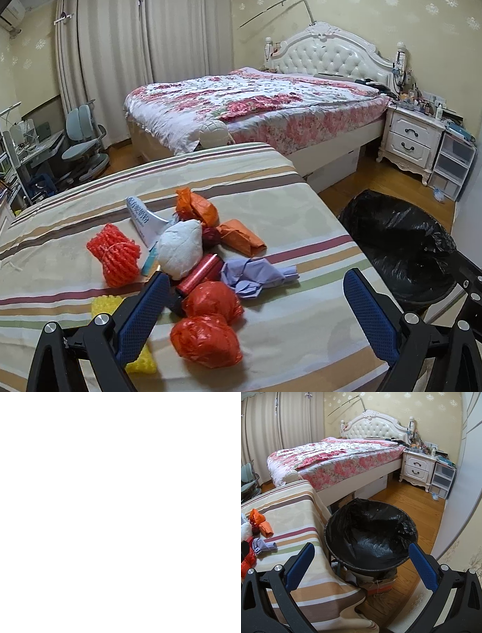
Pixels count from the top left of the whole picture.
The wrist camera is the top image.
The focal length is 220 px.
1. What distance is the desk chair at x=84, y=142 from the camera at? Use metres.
About 1.942 m
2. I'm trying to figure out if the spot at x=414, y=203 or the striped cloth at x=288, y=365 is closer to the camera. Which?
The striped cloth at x=288, y=365
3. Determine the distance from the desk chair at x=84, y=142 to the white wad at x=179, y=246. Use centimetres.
About 256.2 cm
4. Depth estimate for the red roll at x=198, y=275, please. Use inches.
About 7.2 in
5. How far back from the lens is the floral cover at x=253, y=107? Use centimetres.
About 76.1 cm
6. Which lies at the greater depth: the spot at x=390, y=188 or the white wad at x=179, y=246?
The spot at x=390, y=188
